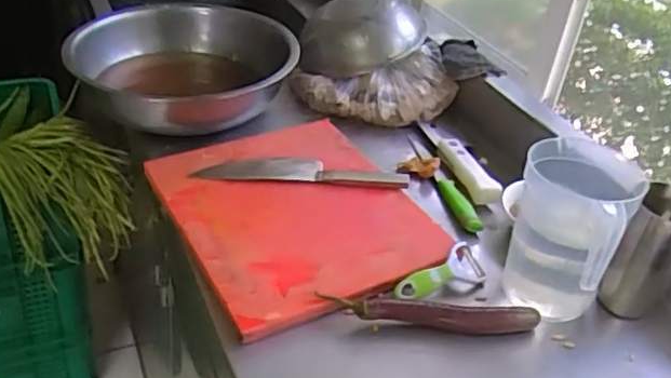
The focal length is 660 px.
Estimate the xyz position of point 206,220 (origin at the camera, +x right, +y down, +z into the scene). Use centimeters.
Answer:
(-18.8, 4.6, 95.6)

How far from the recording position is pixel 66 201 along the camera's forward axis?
4.073 ft

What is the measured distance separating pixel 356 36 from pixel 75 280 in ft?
2.82

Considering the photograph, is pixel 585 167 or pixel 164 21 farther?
pixel 164 21

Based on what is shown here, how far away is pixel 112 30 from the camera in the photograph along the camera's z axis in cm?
129.8

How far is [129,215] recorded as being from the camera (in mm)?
1327

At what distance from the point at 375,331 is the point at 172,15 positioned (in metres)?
0.85

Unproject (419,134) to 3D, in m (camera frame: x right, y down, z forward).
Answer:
(0.158, -0.103, 1.237)

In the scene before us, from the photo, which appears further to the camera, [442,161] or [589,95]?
[589,95]

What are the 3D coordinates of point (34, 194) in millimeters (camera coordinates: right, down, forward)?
(-567, 11, 1221)

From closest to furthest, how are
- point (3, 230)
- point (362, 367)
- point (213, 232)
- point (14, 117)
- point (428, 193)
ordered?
point (362, 367) < point (213, 232) < point (428, 193) < point (3, 230) < point (14, 117)

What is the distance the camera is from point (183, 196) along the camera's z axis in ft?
3.22

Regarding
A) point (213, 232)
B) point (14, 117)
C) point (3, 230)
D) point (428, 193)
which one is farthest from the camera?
point (14, 117)

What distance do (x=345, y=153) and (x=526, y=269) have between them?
36.8 cm

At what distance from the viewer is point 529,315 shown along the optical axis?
0.85 m

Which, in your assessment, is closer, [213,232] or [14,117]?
[213,232]

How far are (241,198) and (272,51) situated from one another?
43.6cm

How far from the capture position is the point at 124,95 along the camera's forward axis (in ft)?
3.52

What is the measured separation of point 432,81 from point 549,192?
48.2cm

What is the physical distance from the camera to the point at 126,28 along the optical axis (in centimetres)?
132.2

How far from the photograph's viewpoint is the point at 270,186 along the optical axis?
1.05 m

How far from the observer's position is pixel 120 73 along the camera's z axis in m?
1.35

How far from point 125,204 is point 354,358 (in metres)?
0.70
